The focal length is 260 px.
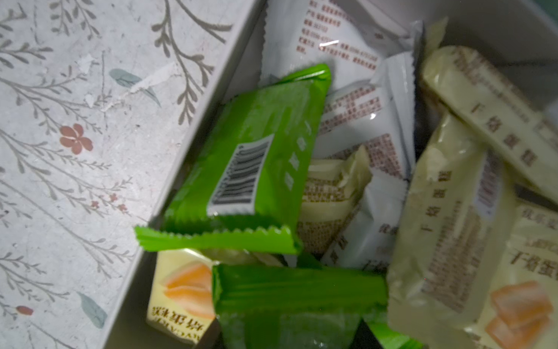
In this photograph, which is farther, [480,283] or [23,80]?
[23,80]

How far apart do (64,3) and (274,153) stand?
0.395ft

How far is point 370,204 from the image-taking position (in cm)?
9.6

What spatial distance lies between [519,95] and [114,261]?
201 mm

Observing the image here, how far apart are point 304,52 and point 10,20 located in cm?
12.8

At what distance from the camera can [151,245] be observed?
0.261 ft

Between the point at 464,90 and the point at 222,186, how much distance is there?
8.9 centimetres

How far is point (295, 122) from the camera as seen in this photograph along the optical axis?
85 millimetres

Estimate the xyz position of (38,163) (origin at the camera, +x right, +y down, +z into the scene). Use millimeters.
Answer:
(-118, -5, 132)

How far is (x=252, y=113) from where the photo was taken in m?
0.095

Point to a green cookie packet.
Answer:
(293, 298)

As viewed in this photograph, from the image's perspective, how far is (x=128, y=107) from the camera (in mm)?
129

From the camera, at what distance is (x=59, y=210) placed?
138 millimetres

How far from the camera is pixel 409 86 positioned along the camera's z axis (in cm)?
9.6

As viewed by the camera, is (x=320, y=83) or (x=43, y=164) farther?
(x=43, y=164)

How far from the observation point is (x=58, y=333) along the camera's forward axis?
0.156m

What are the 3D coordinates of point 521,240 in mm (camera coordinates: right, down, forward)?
(108, 27, 108)

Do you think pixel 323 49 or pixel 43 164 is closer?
pixel 323 49
